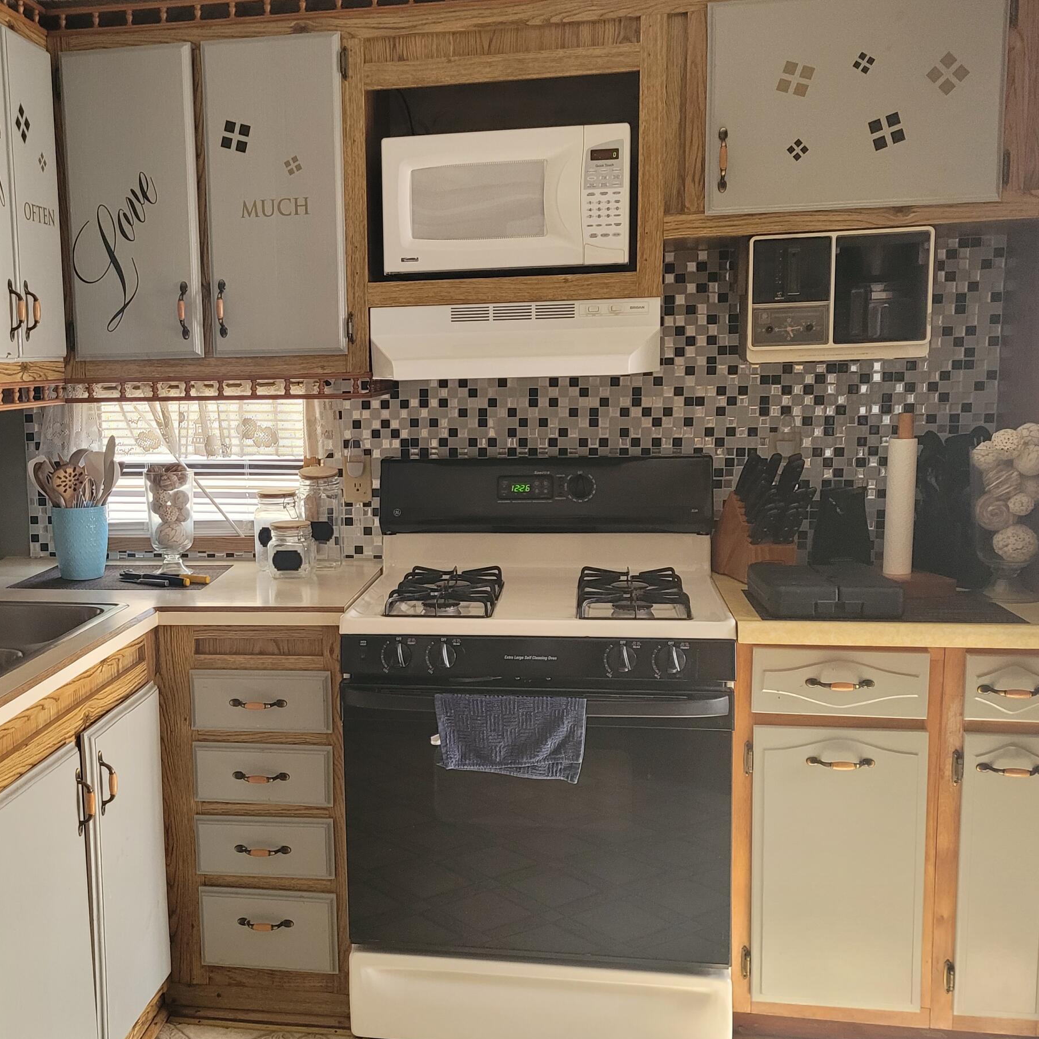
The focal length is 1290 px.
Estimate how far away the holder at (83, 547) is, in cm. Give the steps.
Edges: (79, 507), (79, 580)
True size ≈ 17.7 cm
Size in the image = 580 - 507 = 73 px
Depth = focal length × true size / size in the image = 1290 × 17.7 / 73 = 312.8 cm
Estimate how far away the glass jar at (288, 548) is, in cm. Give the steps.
Edges: (255, 546), (314, 546)
True size ≈ 14.0 cm
Size in the image = 314 - 255 = 59 px
Depth = focal length × true size / size in the image = 1290 × 14.0 / 59 = 306.1 cm
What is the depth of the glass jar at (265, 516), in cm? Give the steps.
Edges: (262, 488), (262, 567)
True size ≈ 19.5 cm
Size in the image = 567 - 488 = 79 px
Depth = focal length × true size / size in the image = 1290 × 19.5 / 79 = 318.4 cm
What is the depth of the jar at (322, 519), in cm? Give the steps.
Edges: (318, 460), (317, 565)
True size ≈ 25.9 cm
Size in the image = √((318 - 317)² + (565 - 460)²) = 105 px
Depth = focal length × true size / size in the image = 1290 × 25.9 / 105 = 318.2 cm
